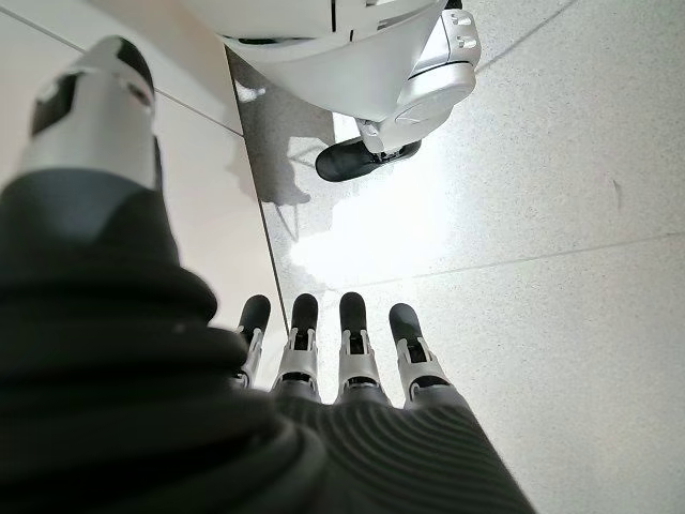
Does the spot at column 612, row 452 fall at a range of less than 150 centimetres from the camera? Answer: Yes
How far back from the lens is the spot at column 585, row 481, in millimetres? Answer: About 633 millimetres
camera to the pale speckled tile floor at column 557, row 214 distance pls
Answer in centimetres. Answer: About 56.2 centimetres
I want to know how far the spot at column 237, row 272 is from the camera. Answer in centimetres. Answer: About 38.8 centimetres
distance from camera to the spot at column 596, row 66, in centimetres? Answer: About 52.3 centimetres
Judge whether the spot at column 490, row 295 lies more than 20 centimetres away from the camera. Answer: Yes
